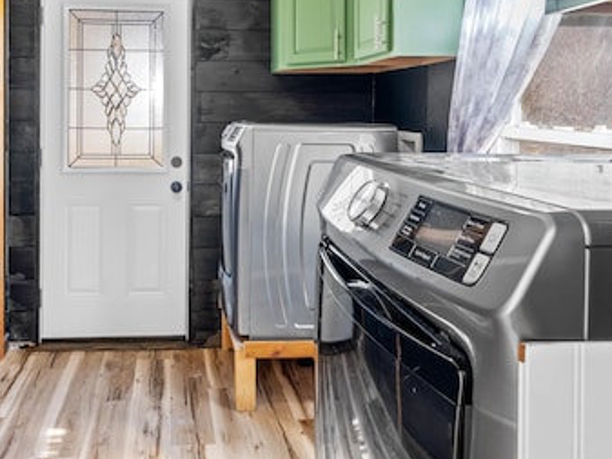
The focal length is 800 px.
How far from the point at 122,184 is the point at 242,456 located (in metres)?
1.84

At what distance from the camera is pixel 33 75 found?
13.0 feet

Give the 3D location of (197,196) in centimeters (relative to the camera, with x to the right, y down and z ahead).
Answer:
(-58, -17, 423)

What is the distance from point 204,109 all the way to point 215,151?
0.23 meters

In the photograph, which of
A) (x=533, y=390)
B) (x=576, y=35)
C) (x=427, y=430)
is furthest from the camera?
(x=576, y=35)

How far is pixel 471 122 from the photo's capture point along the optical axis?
278 centimetres

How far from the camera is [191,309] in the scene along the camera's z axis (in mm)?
4293

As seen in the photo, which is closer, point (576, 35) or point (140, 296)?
point (576, 35)

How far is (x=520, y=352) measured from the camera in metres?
0.79

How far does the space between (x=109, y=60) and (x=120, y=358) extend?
1559 mm

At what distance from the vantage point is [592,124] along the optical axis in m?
2.38

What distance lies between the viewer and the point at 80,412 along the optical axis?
3.24m

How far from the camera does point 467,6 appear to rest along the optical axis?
9.23 ft

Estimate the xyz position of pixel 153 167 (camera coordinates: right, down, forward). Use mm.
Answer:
(-817, -331, 4210)

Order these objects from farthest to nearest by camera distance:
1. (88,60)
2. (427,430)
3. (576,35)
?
1. (88,60)
2. (576,35)
3. (427,430)

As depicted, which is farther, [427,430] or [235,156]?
[235,156]

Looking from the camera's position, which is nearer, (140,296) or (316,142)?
(316,142)

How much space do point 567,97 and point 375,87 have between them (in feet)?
6.19

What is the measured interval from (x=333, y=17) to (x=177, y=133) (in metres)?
1.07

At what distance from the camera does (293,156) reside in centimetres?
328

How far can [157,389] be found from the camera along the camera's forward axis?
3.58 m

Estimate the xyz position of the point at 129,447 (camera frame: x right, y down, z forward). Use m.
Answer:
(-0.65, 0.80, 2.90)

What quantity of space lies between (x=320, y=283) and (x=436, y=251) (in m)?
0.58
